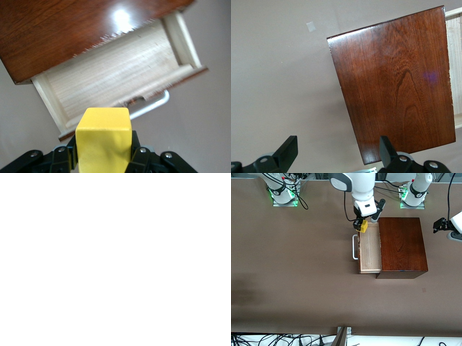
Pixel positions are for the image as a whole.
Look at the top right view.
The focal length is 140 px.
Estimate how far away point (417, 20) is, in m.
0.295
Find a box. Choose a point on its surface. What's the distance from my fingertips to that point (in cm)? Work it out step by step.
Where the fingertips would meet: at (338, 140), depth ≈ 16.4 cm
Box: at (397, 83), depth ≈ 32.6 cm
Forward = object depth - fingertip depth = 32.6 - 16.4 = 16.2 cm
Right of the fingertips ≈ 12.7 cm
Down from the fingertips ≈ -7.4 cm
Straight-line distance = sqrt(forward^2 + right^2 + down^2) = sqrt(16.2^2 + 12.7^2 + (-7.4)^2) = 21.9 cm
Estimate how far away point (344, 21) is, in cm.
48.4
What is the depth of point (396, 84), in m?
0.327
